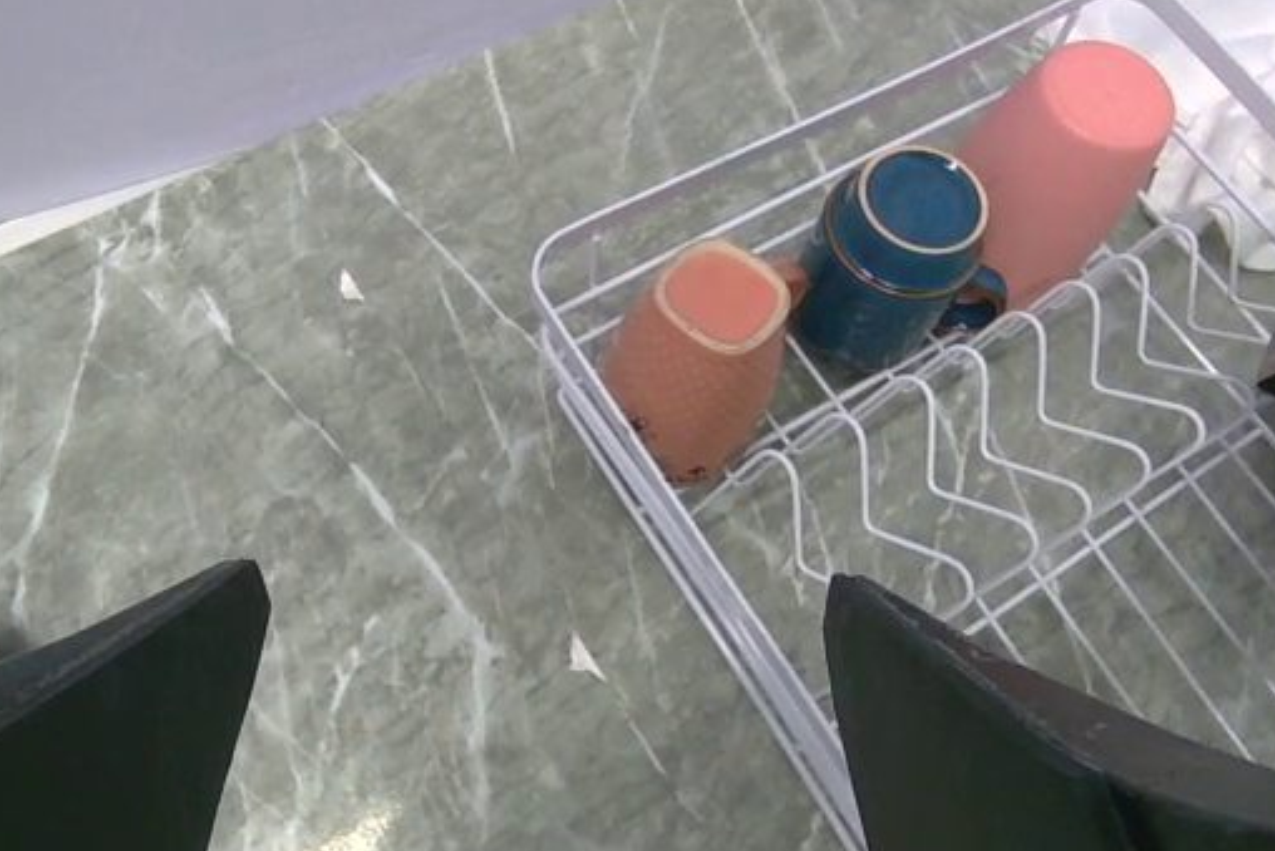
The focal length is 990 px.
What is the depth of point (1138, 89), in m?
0.361
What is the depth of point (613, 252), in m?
0.467
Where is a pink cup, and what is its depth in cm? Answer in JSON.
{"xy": [1067, 144], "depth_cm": 35.8}
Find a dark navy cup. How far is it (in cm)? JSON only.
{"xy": [894, 267], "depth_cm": 36.5}
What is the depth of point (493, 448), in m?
0.427
